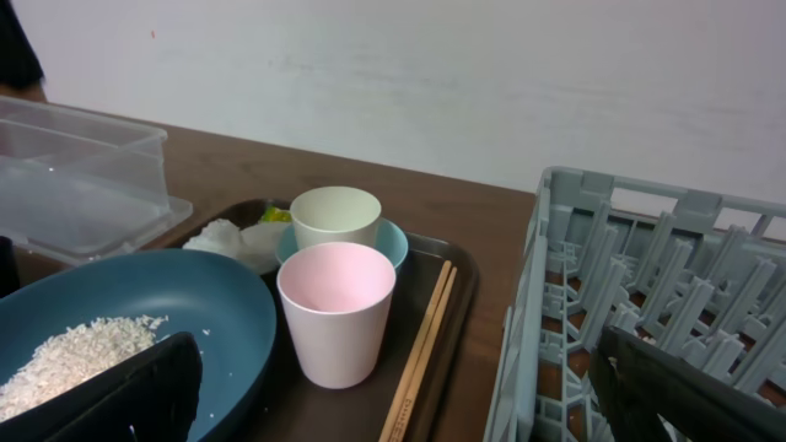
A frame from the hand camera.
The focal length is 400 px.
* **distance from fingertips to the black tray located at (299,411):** 20.4 cm.
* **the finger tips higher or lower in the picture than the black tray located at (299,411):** Higher.
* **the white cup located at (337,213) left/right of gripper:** Left.
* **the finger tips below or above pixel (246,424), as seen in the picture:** Above.
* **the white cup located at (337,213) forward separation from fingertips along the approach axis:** 25.6 cm.
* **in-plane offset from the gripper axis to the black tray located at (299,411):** 6.1 cm left, then 15.6 cm down.
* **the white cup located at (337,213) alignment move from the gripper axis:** 4.8 cm left, then 7.2 cm down.
